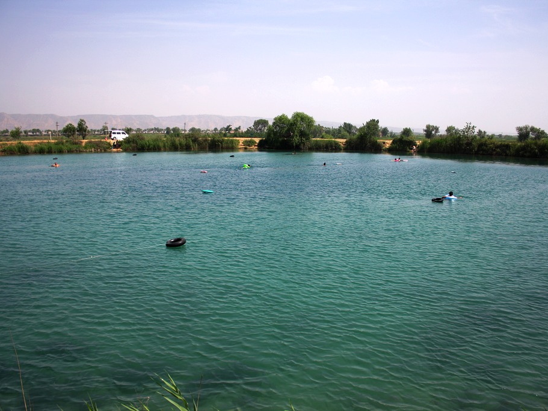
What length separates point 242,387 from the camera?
30.8 feet

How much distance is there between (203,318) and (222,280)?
3.24 meters

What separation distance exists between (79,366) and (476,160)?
274 feet

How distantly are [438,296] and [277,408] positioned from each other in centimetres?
845

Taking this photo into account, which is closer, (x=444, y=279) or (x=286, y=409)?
(x=286, y=409)

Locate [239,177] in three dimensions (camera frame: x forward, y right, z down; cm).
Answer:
(5197, -479, -396)

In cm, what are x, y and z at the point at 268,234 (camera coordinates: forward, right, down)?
(2267, -32, 181)

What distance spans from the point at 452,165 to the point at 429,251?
5752cm

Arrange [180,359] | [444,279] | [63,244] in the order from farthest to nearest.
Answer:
[63,244]
[444,279]
[180,359]

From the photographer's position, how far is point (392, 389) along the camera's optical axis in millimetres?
9322

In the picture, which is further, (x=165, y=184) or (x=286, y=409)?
(x=165, y=184)

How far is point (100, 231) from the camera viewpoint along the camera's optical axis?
23.3 meters

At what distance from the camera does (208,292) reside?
1478 centimetres

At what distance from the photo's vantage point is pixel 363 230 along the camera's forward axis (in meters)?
23.6

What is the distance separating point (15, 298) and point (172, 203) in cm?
1856

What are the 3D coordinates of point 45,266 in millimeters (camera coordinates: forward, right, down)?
(17469, -10601, 2851)

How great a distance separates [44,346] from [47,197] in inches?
1116

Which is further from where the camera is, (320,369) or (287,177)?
(287,177)

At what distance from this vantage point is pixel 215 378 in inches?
383

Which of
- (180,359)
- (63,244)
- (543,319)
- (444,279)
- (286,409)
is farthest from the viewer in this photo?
(63,244)

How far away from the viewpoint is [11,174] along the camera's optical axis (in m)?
51.8

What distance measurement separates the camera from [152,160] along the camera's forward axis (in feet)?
255

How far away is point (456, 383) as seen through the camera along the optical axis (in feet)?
31.0
